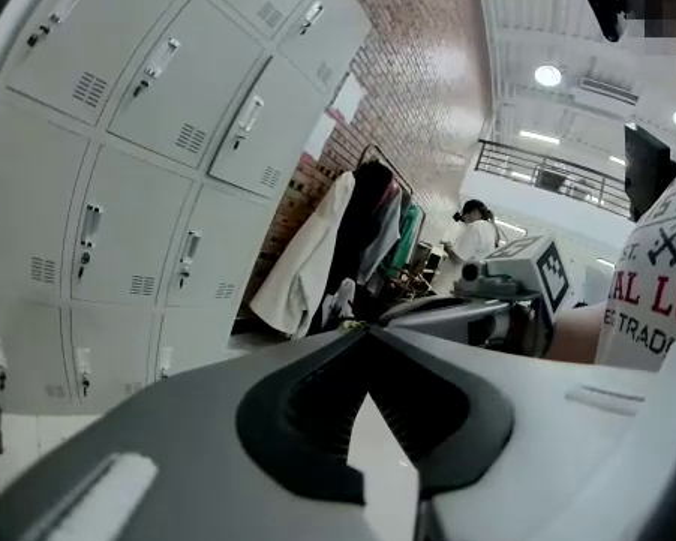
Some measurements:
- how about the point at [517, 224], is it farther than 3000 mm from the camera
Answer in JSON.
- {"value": true}
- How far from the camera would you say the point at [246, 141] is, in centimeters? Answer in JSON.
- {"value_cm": 60.3}
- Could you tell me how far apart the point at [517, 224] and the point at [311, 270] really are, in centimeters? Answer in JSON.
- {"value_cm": 456.5}
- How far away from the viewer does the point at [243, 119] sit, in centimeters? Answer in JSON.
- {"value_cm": 55.5}
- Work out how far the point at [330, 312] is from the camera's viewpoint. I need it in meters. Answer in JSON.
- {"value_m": 1.637}
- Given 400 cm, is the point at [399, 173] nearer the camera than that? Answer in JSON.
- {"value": true}
